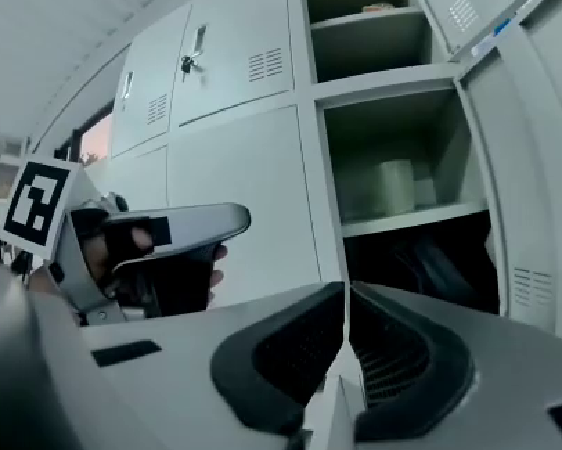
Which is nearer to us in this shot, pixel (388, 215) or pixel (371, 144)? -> pixel (388, 215)
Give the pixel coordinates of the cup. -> (395, 187)
